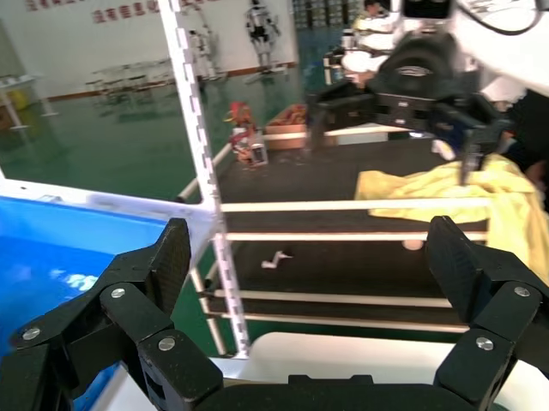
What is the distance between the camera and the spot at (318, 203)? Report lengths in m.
1.222
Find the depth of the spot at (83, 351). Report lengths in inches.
3.8
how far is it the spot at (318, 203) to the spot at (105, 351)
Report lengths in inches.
44.7
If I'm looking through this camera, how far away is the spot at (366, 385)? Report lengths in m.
0.070
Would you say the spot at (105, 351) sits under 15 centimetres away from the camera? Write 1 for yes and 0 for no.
1
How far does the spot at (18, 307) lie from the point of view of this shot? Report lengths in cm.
50.3
